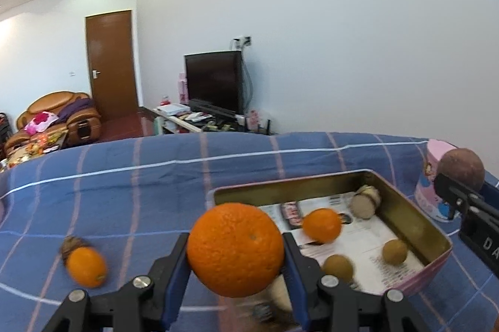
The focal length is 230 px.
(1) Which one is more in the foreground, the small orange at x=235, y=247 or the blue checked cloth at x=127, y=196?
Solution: The small orange is nearer.
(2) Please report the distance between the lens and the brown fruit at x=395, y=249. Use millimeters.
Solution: Around 167 mm.
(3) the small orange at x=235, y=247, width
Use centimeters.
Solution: 4.3 cm or so.
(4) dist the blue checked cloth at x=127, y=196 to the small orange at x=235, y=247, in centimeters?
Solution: roughly 21.3 cm
